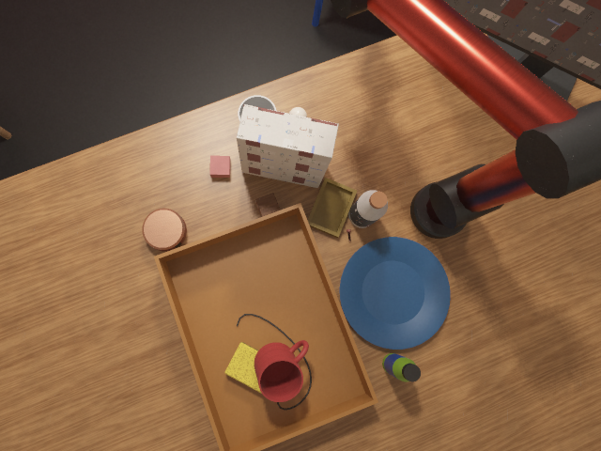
The can at (x=164, y=229) is at a depth of 0.979 meters.
The range from the camera to the monitor at (x=589, y=44) is 0.930 meters.
Looking through the camera, the block at (x=220, y=166) is about 1.018 meters away.
From the viewpoint, point (x=115, y=71) is farther than point (x=499, y=214) by approximately 0.868 meters.
The 3D distance between the can at (x=164, y=229) and point (x=115, y=71) comes to 1.235 meters.
Point (x=573, y=1) and point (x=461, y=244) differ in depth, and the closer of them is point (x=573, y=1).
The distance between the lens and point (x=47, y=226) is 0.997 meters.
